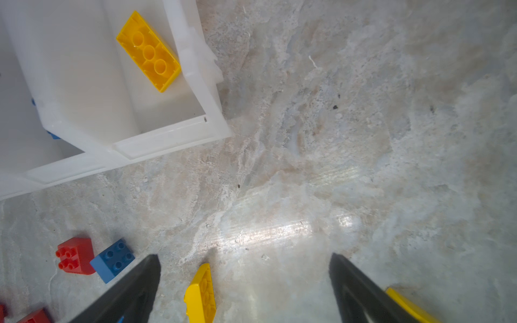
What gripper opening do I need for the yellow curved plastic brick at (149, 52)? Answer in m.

0.033

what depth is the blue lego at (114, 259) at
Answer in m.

0.223

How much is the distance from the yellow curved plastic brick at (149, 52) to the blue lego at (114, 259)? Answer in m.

0.228

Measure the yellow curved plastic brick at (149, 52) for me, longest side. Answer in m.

0.067

